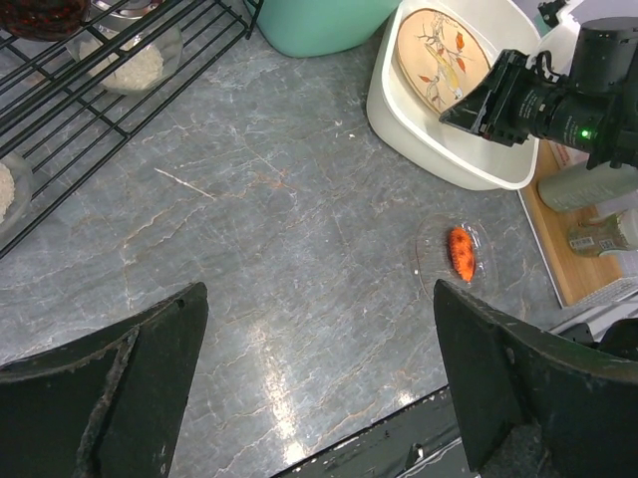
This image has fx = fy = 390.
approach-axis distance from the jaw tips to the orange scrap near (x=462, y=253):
25.3 cm.
